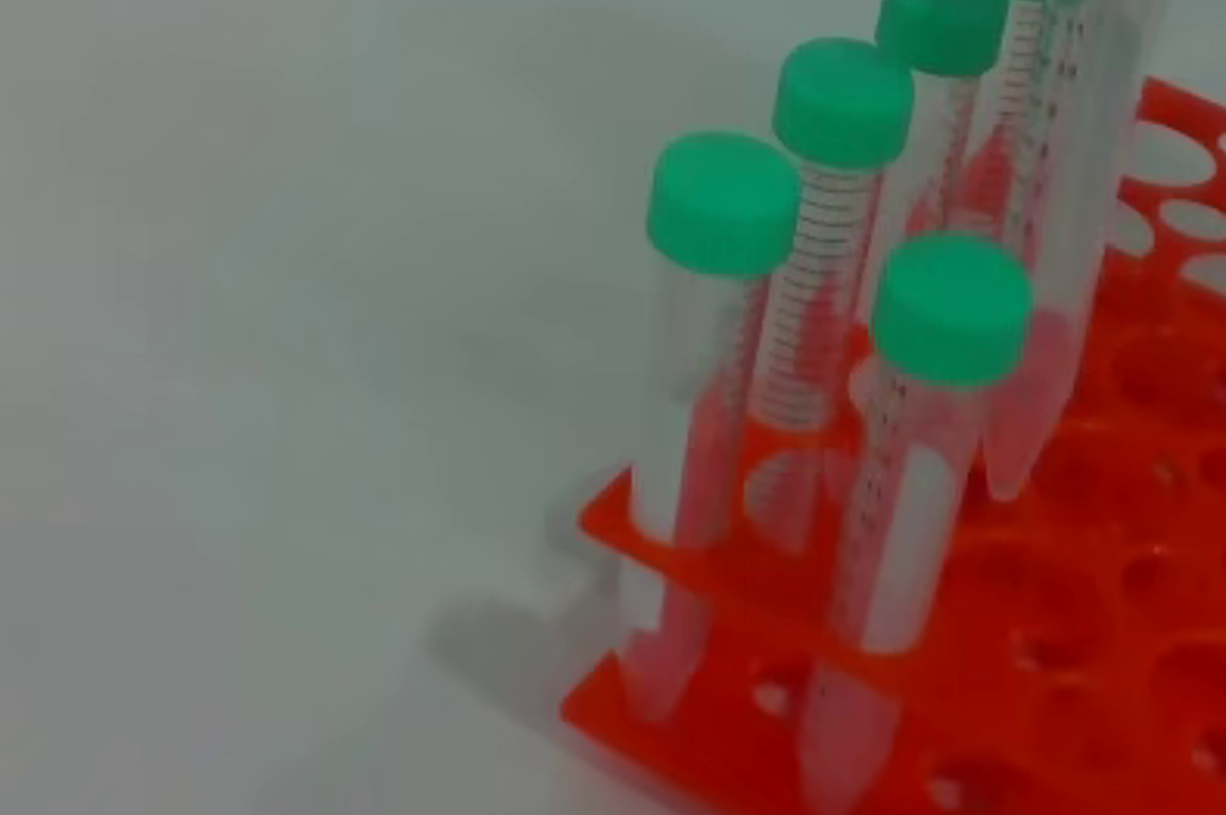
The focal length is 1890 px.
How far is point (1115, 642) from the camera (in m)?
0.296
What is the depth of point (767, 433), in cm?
31.6
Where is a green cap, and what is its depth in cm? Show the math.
Location: (950, 325)
Edge pixels: (877, 294), (1024, 323)
Size in pixels = sqrt((1024 - 877)**2 + (323 - 294)**2) = 150 px
Real size ~ 1.9 cm
Distance from the camera = focal length * real size / size in pixels = 1890 * 1.9 / 150 = 23.9 cm
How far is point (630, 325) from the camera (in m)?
0.422
